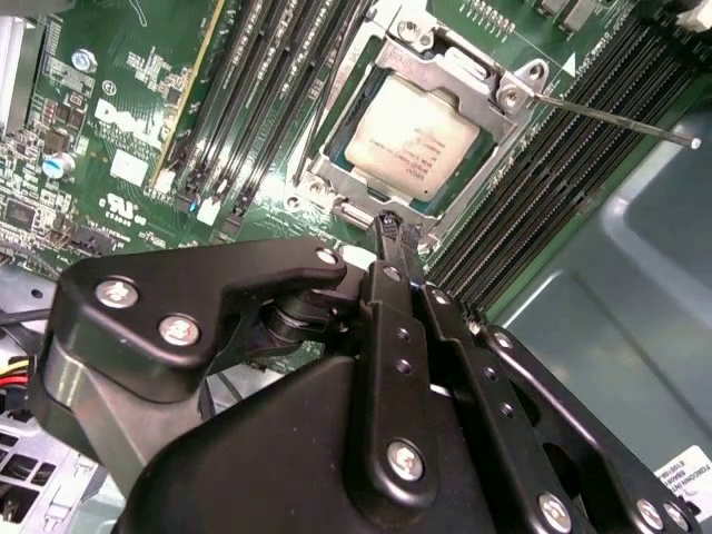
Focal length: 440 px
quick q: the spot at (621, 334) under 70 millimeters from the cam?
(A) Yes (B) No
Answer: (B) No
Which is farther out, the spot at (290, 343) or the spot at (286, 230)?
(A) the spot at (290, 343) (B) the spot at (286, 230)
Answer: (B) the spot at (286, 230)
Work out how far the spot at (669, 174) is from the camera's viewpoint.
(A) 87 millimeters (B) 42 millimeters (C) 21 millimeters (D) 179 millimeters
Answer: (D) 179 millimeters
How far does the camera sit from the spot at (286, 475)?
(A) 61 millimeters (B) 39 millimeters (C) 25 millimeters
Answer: (A) 61 millimeters
